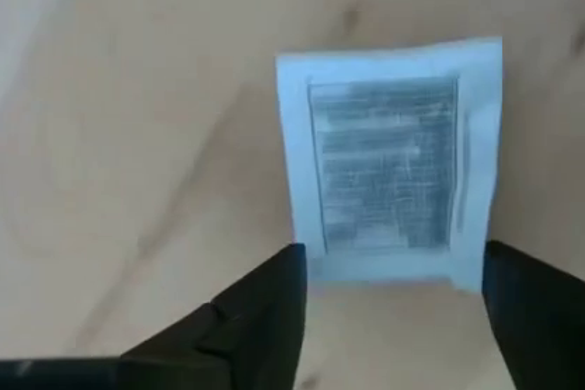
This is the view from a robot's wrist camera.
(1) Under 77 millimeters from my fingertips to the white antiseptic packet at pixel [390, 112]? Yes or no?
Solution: Yes.
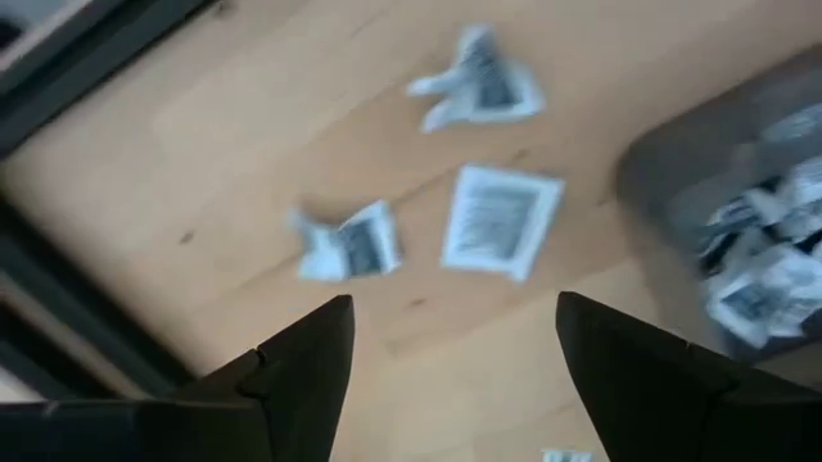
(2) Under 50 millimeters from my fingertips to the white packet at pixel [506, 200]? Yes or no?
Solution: No.
